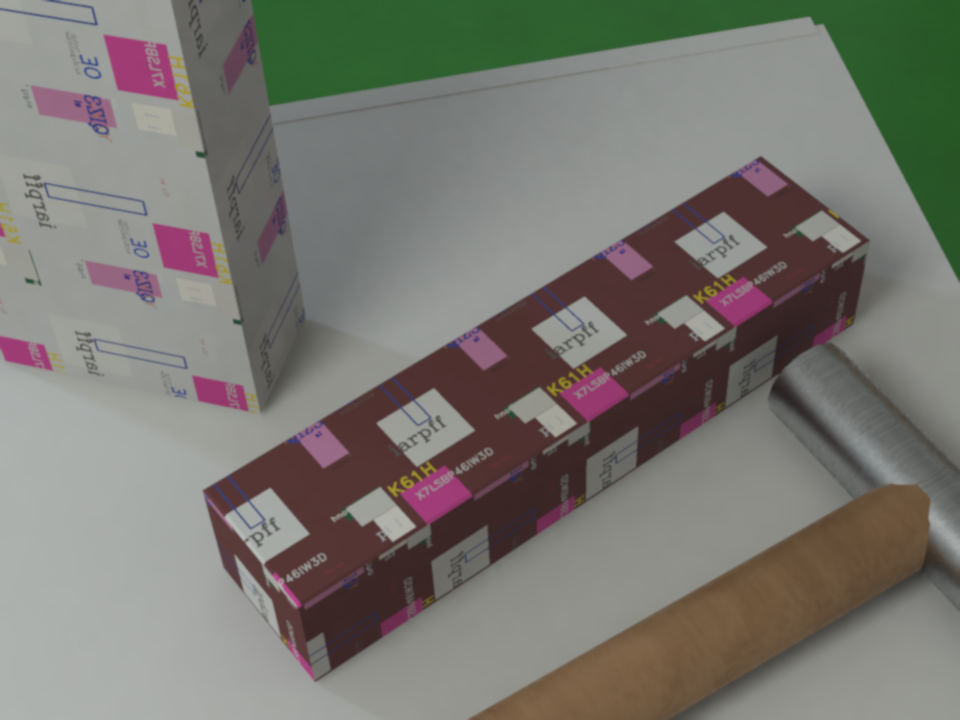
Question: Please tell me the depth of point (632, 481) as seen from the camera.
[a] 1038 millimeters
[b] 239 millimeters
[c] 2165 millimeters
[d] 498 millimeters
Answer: d

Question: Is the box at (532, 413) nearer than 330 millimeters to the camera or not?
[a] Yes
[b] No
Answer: b

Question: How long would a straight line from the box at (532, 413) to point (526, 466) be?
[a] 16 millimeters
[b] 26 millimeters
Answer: a

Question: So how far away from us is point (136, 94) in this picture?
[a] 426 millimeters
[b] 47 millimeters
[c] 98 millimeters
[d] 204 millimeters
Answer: a

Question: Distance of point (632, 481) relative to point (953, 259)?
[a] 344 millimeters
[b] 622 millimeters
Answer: b

